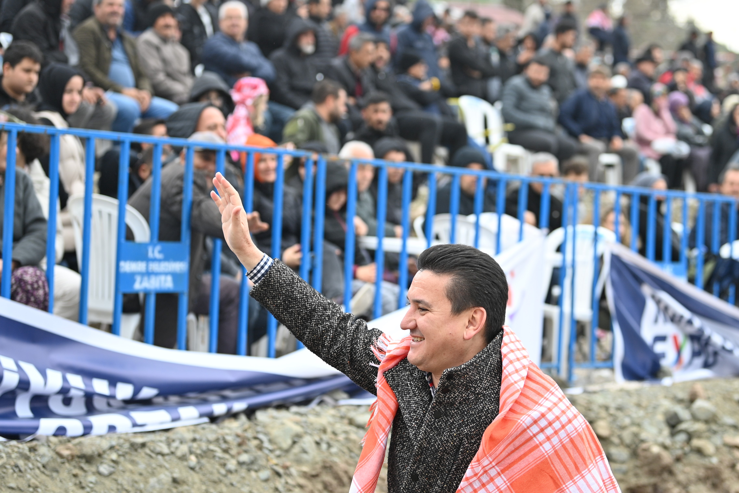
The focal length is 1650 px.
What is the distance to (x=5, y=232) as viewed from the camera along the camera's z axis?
795 cm

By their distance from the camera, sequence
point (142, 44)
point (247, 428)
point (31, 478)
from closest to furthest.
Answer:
point (31, 478) → point (247, 428) → point (142, 44)

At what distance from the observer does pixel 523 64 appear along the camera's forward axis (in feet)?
87.0

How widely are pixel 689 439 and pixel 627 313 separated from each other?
1323mm

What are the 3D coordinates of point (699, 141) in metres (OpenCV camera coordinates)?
(5.62, -1.78, 28.12)

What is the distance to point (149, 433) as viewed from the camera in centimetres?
850

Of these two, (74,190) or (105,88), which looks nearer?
(74,190)

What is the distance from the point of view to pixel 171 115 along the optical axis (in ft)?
39.3

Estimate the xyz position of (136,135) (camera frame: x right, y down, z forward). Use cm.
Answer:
(-126, -60, 895)

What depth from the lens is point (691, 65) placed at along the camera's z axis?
3350 centimetres

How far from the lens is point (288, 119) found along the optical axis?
17.2 metres

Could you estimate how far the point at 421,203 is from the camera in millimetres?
20328

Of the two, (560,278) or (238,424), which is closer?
(238,424)

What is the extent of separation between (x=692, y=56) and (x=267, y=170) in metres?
28.6

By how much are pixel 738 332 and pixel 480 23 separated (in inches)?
529

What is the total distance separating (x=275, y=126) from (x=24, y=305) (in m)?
9.75

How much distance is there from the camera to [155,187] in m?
8.82

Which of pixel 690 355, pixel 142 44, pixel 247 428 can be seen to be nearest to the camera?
pixel 247 428

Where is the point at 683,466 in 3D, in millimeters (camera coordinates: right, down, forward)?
(2119, 1483, 11156)

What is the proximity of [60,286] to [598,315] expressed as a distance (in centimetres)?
534

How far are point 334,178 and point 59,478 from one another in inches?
134

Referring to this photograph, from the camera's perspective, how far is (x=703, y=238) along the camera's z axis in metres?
14.6

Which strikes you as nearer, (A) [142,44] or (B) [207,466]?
(B) [207,466]
